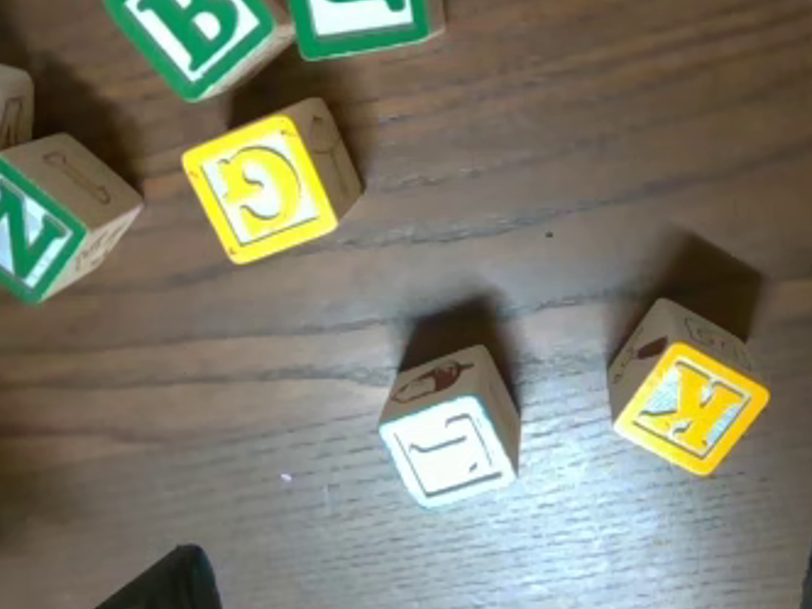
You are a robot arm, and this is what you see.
The forward distance from the fingertips along the gripper's axis to the yellow block at pixel (688, 414) is 4.1in.
The left/right gap between the gripper fingers and the yellow block at pixel (688, 414) measures 2.0in to the right.
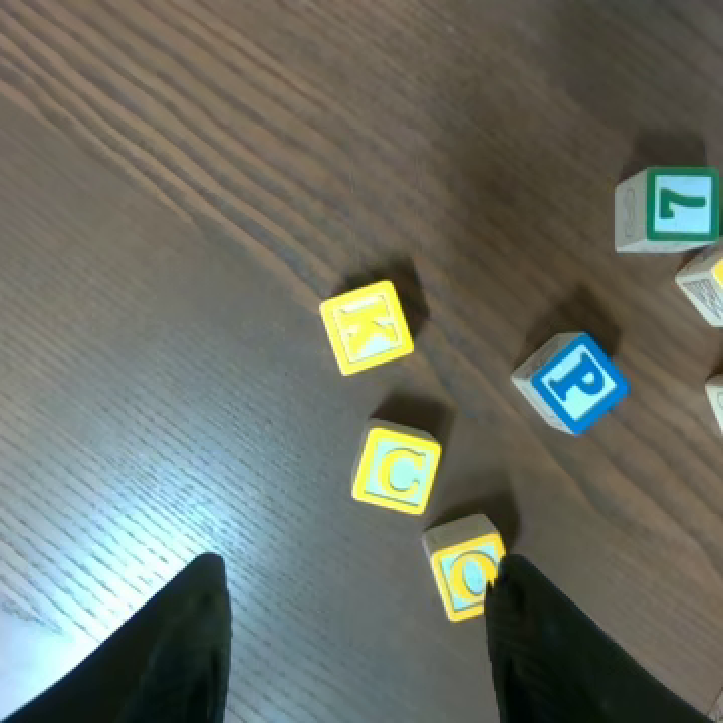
The forward distance from the fingertips along the gripper's axis to the yellow block at pixel (364, 322) is 6.5in.
The left/right gap between the gripper fingers and the yellow block at pixel (364, 322) measures 0.2in to the right.
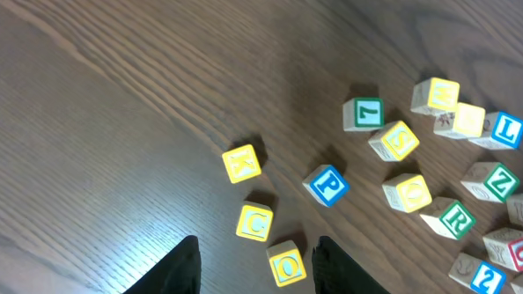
The forward distance from the fingertips along the gripper's axis to the yellow block at pixel (239, 158) is 6.7in.
The left/right gap between the gripper fingers and the yellow block at pixel (239, 158) measures 0.5in to the left.
